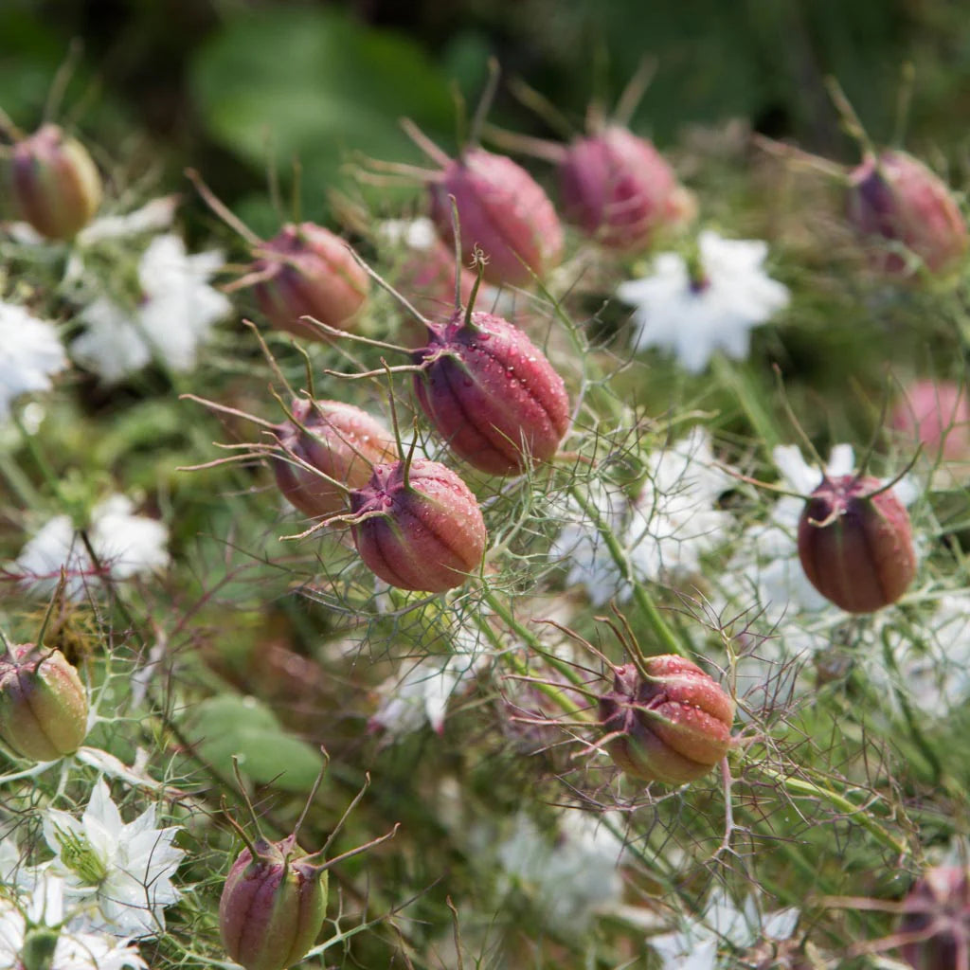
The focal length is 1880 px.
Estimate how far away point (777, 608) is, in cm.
33.7
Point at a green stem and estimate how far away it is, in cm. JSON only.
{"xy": [630, 576], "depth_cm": 28.6}
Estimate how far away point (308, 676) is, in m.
0.386
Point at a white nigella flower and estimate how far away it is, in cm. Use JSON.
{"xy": [651, 522], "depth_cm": 30.9}
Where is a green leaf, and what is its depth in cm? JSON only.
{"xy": [315, 90], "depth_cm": 57.0}
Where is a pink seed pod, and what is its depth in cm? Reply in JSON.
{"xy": [492, 393], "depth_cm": 27.8}
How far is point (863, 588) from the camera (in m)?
0.303
